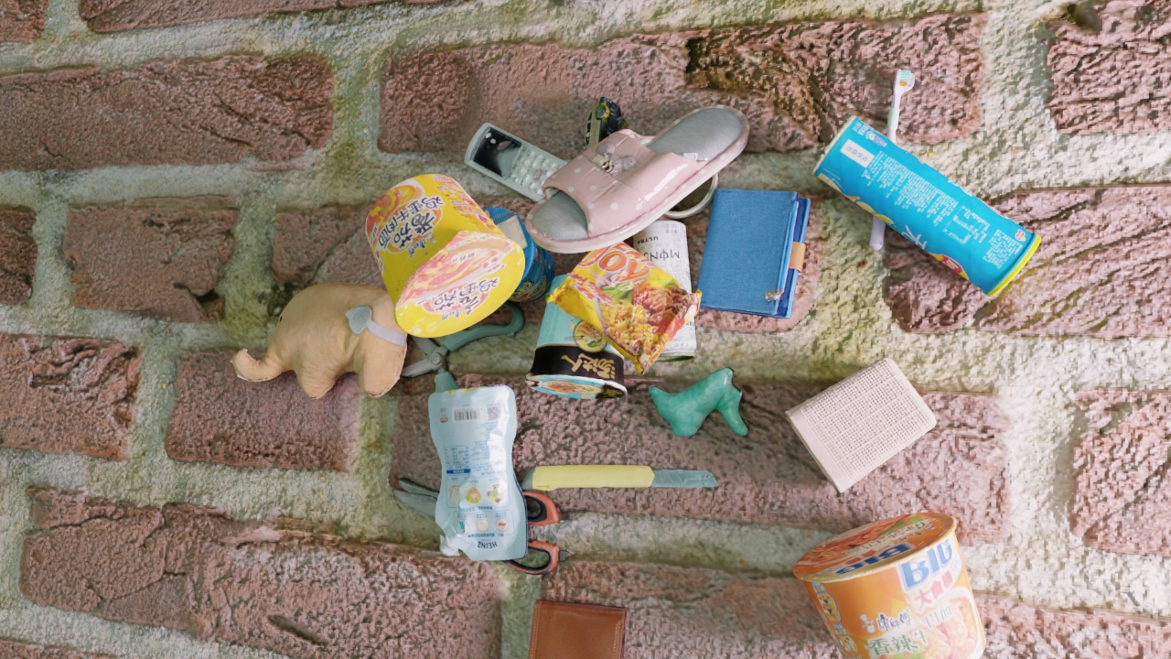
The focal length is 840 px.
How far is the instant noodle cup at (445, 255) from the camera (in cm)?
82.4
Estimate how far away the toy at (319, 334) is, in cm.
100.2
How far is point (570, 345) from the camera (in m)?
0.844
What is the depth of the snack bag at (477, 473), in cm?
92.8
